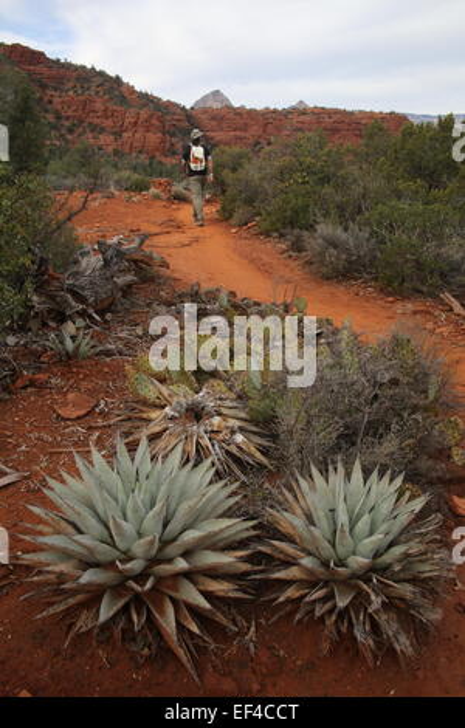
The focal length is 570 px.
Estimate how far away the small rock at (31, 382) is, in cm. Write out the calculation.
Opposite edges: (14, 383), (49, 379)
Physical span ≈ 26.9 cm
Apparent span = √((49 - 14)² + (383 - 379)²) = 35 px
Depth = focal length × physical span / apparent span = 570 × 26.9 / 35 = 438.1 cm
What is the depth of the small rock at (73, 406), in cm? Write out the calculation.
Opposite edges: (54, 405), (95, 405)
Physical span ≈ 29.8 cm
Apparent span = 95 - 54 = 41 px
Depth = focal length × physical span / apparent span = 570 × 29.8 / 41 = 414.3 cm
